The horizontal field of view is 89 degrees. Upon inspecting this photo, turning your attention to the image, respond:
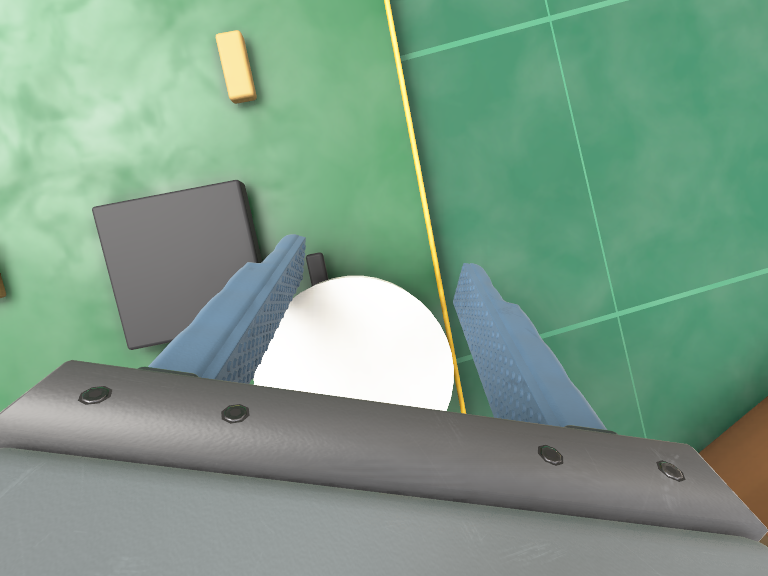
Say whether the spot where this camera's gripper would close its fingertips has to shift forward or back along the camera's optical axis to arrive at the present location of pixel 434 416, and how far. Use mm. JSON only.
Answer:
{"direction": "back", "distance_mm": 130}

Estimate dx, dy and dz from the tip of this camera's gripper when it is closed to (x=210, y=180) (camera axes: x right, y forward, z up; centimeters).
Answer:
(-9.7, 1.3, 5.1)

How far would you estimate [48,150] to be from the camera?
215 millimetres

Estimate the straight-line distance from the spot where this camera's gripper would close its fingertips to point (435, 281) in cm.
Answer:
4.0

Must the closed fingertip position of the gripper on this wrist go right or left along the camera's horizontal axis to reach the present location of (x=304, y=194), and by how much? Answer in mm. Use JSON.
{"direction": "left", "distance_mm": 45}

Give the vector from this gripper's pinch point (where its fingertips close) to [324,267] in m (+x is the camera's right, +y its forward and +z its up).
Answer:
(-0.033, 0.015, 0.002)

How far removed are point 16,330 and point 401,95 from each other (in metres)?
0.256

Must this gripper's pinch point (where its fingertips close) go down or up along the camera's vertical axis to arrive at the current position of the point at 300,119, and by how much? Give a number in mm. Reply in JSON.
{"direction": "up", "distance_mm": 86}

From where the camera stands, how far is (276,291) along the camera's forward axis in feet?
0.486

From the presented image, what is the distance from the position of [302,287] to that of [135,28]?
0.167 metres

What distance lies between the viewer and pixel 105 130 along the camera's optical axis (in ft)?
0.708

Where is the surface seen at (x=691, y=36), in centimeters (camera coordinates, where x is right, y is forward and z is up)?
(18.8, 23.9, 15.4)

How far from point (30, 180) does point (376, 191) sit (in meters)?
0.191

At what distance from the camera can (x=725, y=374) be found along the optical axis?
0.257 m

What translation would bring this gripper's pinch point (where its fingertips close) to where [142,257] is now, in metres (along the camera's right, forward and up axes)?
(-0.129, 0.003, 0.007)

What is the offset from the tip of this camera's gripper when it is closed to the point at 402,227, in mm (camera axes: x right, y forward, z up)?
(12, 20, 26)

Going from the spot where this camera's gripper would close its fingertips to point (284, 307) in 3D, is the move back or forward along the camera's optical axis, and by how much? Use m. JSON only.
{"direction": "back", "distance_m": 0.042}

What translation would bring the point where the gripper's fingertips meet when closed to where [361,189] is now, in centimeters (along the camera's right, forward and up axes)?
(-1.2, 1.7, 4.8)

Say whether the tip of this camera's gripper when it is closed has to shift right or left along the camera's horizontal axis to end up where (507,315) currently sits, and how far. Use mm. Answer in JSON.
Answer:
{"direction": "right", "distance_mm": 49}

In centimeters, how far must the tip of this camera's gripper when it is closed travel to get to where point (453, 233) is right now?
6.0
